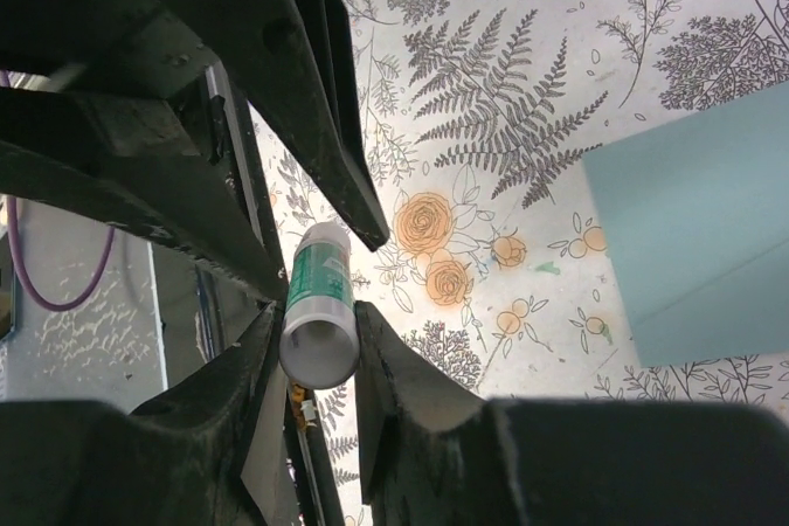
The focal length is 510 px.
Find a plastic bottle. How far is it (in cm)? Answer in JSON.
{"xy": [319, 339], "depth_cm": 11.7}
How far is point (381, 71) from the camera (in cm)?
35.9
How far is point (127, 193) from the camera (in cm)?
12.8
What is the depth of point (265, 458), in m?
0.099
